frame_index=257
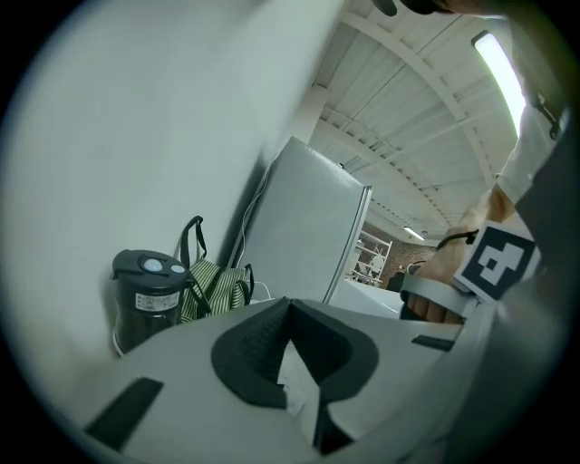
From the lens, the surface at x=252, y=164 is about 71.6 cm away.
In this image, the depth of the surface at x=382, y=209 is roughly 479.0 cm.
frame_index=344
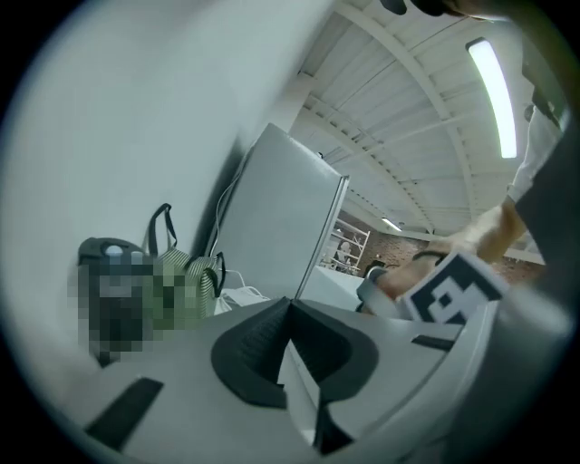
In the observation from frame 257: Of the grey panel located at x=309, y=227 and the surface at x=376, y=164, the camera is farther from the surface at x=376, y=164.
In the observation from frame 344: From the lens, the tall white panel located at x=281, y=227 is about 80.4 cm away.
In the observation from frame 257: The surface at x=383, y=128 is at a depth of 181.3 cm.
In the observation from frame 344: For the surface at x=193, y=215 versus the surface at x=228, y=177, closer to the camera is the surface at x=193, y=215.
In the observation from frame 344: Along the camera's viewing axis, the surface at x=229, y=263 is 70.6 cm out.
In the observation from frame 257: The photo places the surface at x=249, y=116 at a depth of 39.8 cm.
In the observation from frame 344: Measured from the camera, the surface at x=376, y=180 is 346.5 cm away.
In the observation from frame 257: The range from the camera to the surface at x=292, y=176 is 72.5 cm.
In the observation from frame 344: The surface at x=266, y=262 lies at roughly 80.6 cm from the camera.
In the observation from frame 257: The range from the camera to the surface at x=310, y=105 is 149.9 cm.
